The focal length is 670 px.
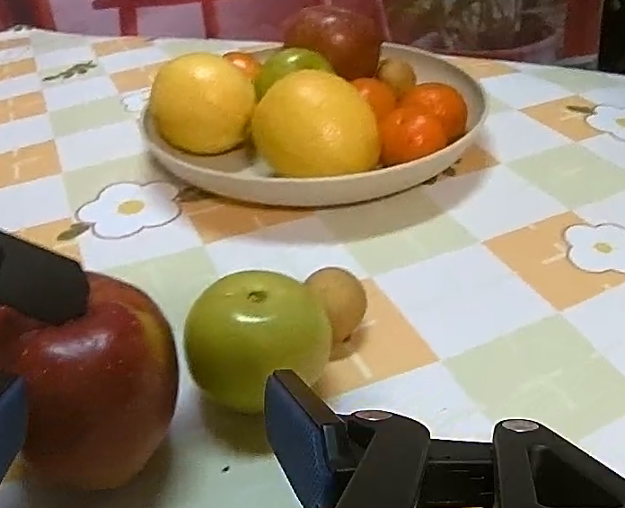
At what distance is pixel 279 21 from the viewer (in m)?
1.000

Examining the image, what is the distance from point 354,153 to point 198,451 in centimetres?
15.1

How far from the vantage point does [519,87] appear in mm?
436

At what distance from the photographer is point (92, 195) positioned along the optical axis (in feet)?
1.145

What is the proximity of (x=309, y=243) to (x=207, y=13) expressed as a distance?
0.759 m

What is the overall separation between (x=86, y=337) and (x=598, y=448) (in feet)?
0.525

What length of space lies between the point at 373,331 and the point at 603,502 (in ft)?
0.570

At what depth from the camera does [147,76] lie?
49.5 centimetres

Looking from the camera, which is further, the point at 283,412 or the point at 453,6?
the point at 453,6

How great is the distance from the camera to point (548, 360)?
230 millimetres

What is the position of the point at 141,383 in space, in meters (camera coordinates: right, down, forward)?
(-0.044, 0.034, 0.169)

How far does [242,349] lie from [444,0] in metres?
1.027

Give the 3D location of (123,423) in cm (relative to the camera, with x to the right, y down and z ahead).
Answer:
(-4.8, 4.4, 16.5)

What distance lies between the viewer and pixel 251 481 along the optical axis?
0.197 m

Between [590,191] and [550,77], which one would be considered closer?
[590,191]

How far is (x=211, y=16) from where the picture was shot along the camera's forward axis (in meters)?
0.959

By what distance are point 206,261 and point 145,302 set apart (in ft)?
0.370

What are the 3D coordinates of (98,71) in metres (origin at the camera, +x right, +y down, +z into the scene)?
(-0.173, -0.151, 0.518)

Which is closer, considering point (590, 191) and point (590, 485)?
point (590, 485)

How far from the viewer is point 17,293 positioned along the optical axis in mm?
155

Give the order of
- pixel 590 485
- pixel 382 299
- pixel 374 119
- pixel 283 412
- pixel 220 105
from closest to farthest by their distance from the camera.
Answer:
pixel 590 485 < pixel 283 412 < pixel 382 299 < pixel 374 119 < pixel 220 105

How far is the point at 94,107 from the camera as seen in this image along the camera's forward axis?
45.3cm

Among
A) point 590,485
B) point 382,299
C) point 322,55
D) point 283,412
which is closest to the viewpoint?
point 590,485
